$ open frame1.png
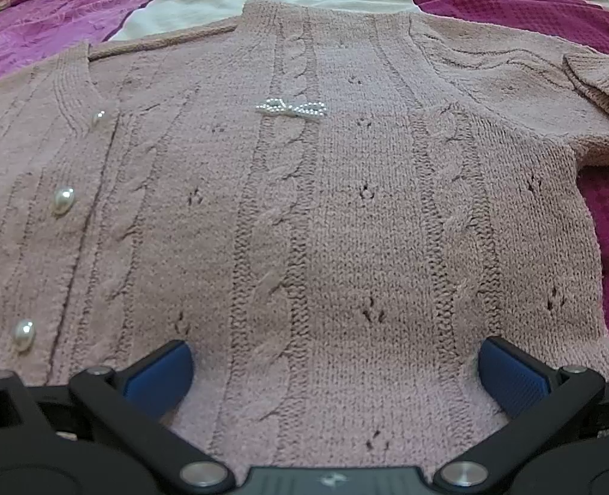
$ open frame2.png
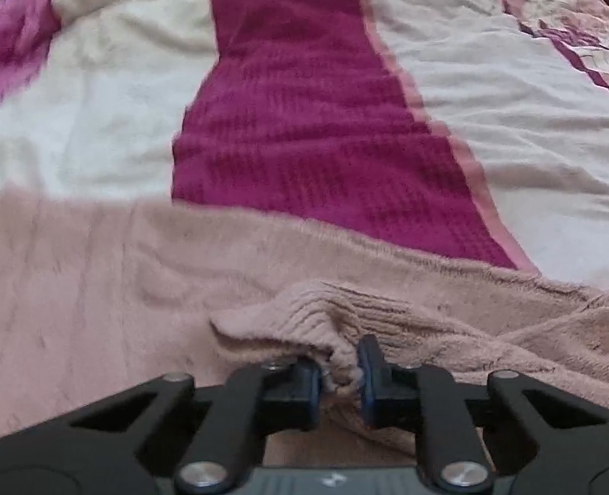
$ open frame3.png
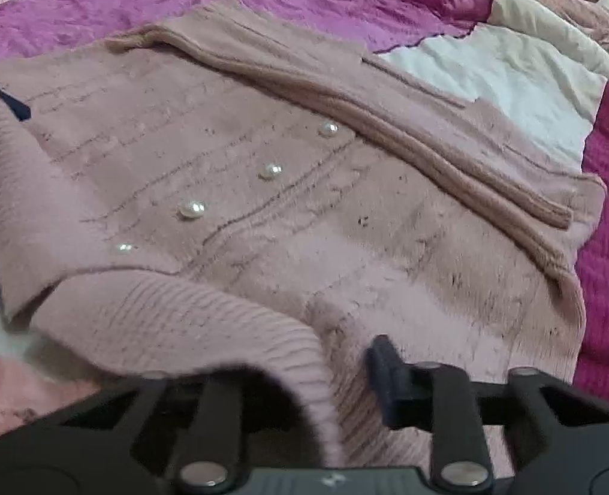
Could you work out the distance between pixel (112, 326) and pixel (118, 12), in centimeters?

45.9

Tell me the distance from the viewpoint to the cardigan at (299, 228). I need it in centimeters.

25.4

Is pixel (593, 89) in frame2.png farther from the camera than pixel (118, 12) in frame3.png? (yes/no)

No.

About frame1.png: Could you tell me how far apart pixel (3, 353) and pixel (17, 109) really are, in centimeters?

22.2

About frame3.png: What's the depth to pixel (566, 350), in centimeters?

21.4

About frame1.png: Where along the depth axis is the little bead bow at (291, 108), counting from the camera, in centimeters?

21.4

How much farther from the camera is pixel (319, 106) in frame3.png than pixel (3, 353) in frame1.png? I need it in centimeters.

19.6

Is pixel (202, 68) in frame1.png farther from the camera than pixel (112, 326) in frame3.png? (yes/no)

Yes.

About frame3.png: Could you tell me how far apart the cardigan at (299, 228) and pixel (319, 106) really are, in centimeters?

13.3

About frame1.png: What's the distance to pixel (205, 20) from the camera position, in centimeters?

34.6

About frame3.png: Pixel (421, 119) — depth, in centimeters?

34.3

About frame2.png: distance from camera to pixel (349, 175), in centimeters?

26.3

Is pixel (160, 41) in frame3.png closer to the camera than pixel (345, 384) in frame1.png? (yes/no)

No.

